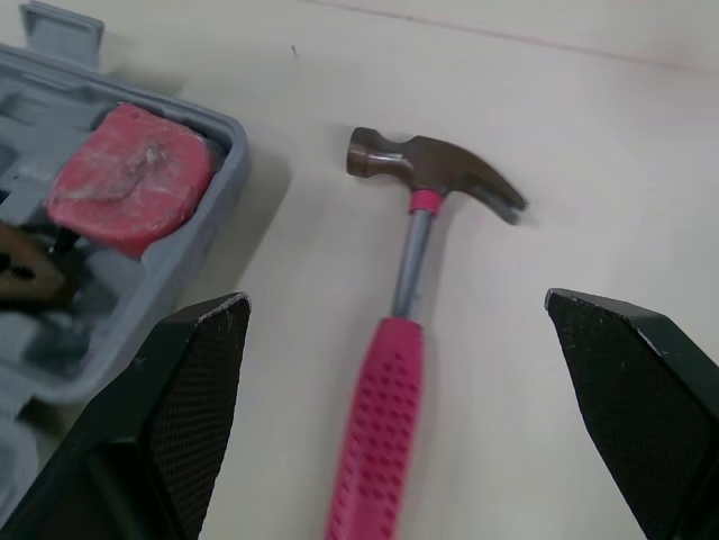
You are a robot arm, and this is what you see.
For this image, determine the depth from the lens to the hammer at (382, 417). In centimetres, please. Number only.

13.7

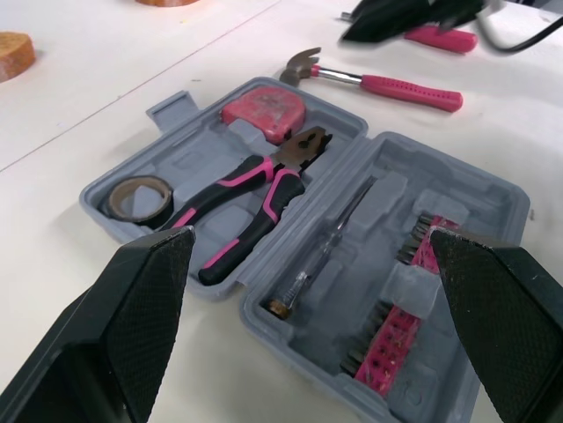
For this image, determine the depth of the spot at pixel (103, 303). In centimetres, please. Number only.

6.1

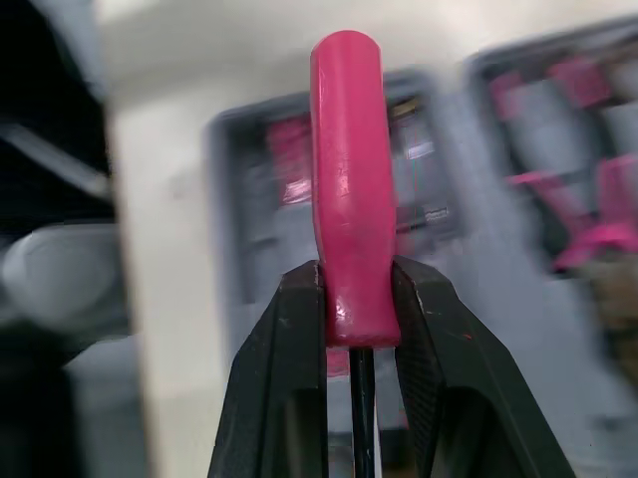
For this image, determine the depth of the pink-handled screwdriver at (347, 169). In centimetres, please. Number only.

9.1

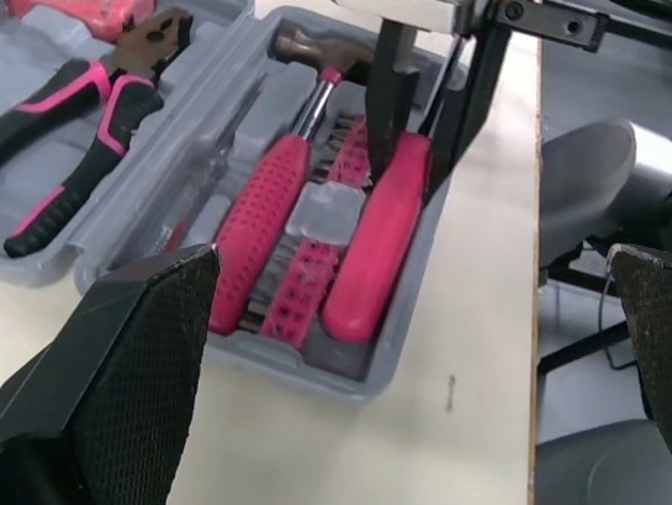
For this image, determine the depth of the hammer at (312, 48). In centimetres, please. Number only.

30.1

